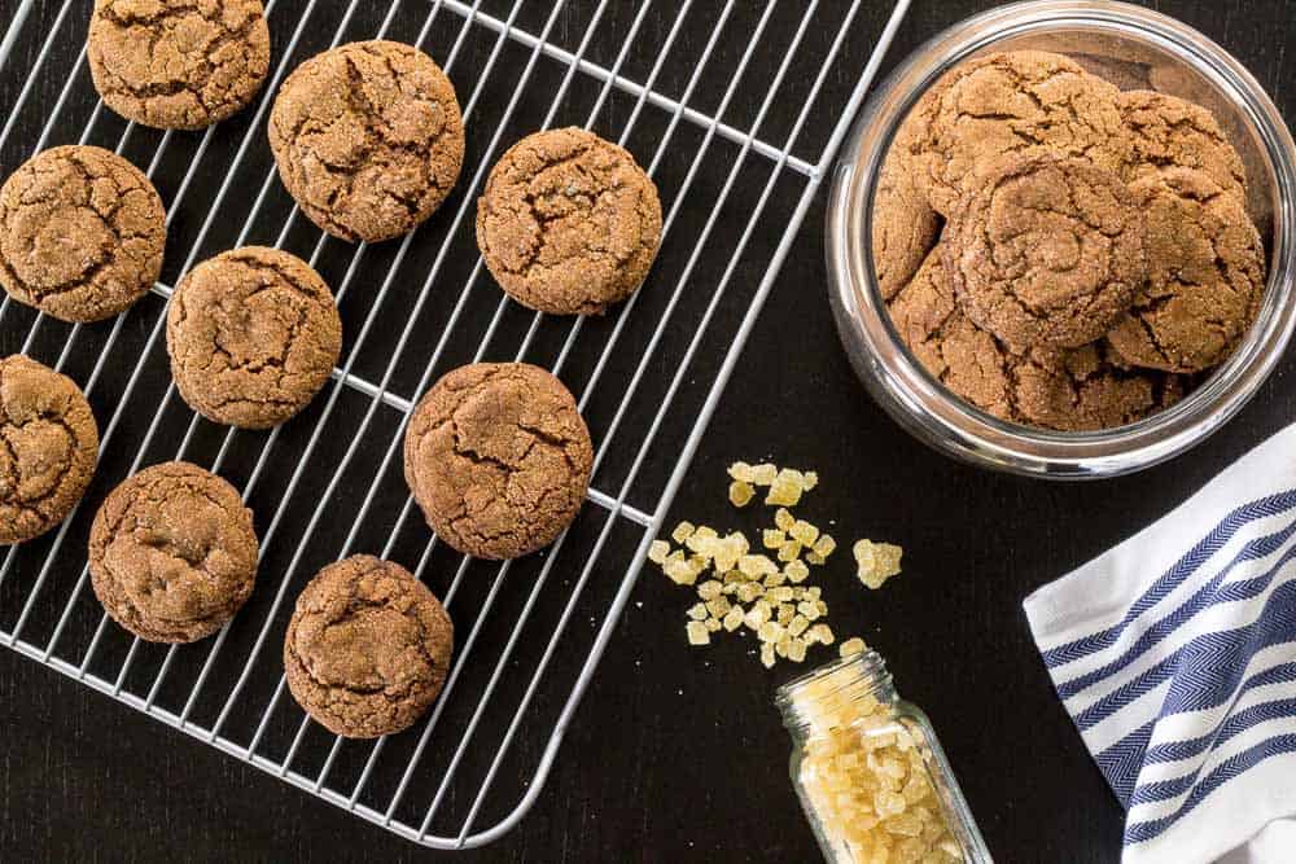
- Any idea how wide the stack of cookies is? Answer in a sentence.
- To fit around the stack of cookies, the fingers should spread 13.0 cm.
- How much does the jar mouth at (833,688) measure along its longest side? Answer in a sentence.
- A ruler laid along the jar mouth at (833,688) would read about 4.2 cm.
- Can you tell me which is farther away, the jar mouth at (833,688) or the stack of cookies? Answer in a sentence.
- Between the stack of cookies and the jar mouth at (833,688), the one that lies farther from the camera is the jar mouth.
